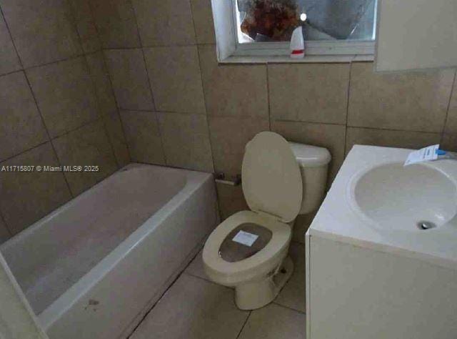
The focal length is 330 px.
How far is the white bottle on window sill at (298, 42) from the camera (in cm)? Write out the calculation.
Edge pixels: (297, 26), (297, 59)
Real size ~ 15.3 cm
Apparent size = 59 - 26 = 33 px
Depth = focal length * real size / apparent size = 330 * 15.3 / 33 = 153.0 cm
